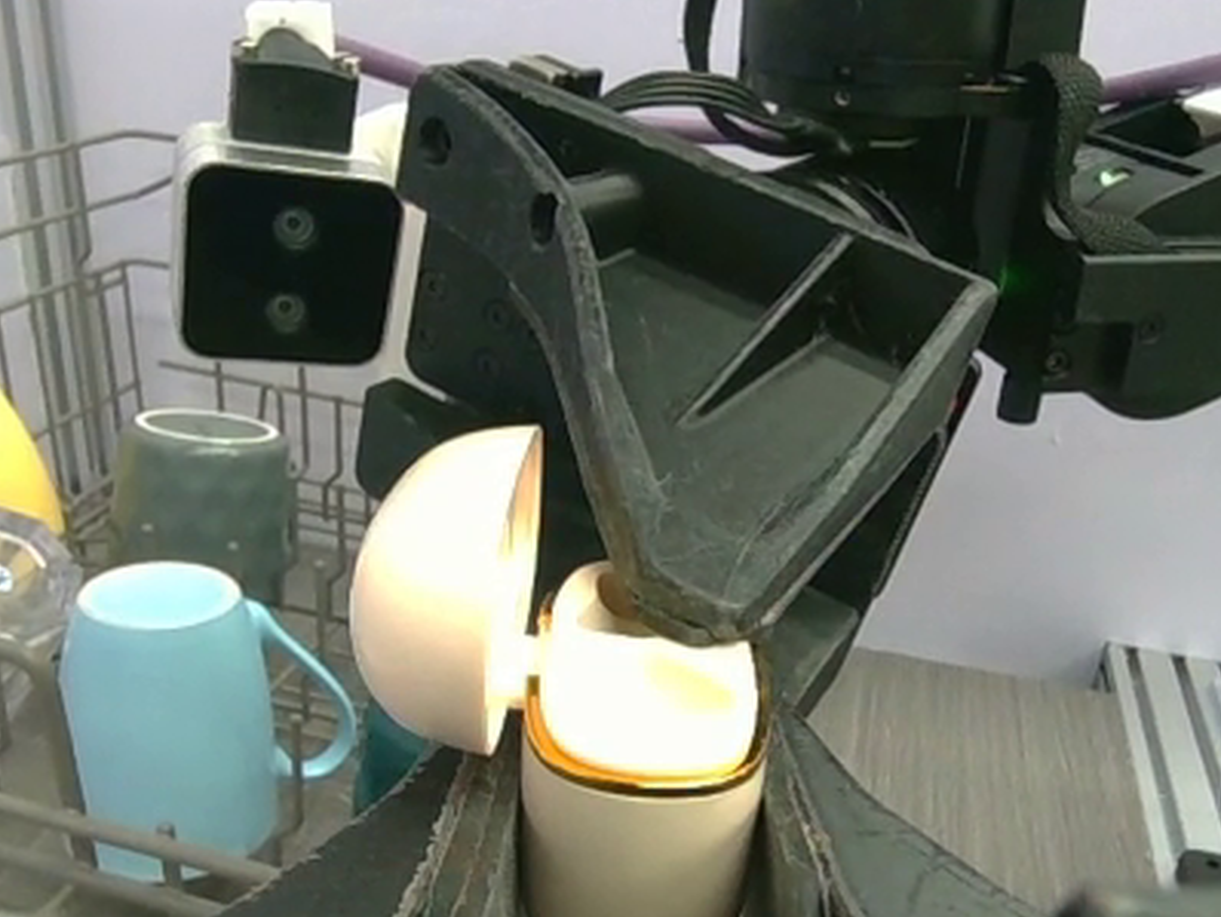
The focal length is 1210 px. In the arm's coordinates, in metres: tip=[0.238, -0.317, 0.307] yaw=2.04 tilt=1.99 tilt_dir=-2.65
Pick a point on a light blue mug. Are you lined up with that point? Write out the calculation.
Light blue mug: pixel (167, 703)
Going straight down, the gripper lands at: (638, 722)
Gap right in the picture ≈ -0.164 m
Gap up in the picture ≈ 0.245 m
Picture right, in the arm's axes = (cos(yaw), sin(yaw)) = (cos(2.04), sin(2.04)) = (-0.452, 0.892)
Picture up, in the arm's axes = (-sin(yaw), cos(yaw)) = (-0.892, -0.452)
Move = gap right × picture right + gap up × picture up = -0.164 × (-0.452, 0.892) + 0.245 × (-0.892, -0.452) = (-0.144, -0.257) m
Goal = tip + move = (0.238, -0.317) + (-0.144, -0.257) = (0.094, -0.574) m
Distance to move = √((-0.144)² + (-0.257)²) = 0.295 m
Lined up (within 0.02 m)? 0.295 ≥ 0.02, so no
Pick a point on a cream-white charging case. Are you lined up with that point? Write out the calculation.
Cream-white charging case: pixel (645, 722)
Going straight down, the gripper lands at: (638, 722)
Gap right in the picture ≈ 0.000 m
Gap up in the picture ≈ -0.035 m
Picture right, in the arm's axes = (cos(yaw), sin(yaw)) = (cos(2.04), sin(2.04)) = (-0.452, 0.892)
Picture up, in the arm's axes = (-sin(yaw), cos(yaw)) = (-0.892, -0.452)
Move = gap right × picture right + gap up × picture up = 0.000 × (-0.452, 0.892) + (-0.035) × (-0.892, -0.452) = (0.031, 0.016) m
Goal = tip + move = (0.238, -0.317) + (0.031, 0.016) = (0.269, -0.301) m
Distance to move = √(0.031² + 0.016²) = 0.035 m
Lined up (within 0.02 m)? 0.035 ≥ 0.02, so no
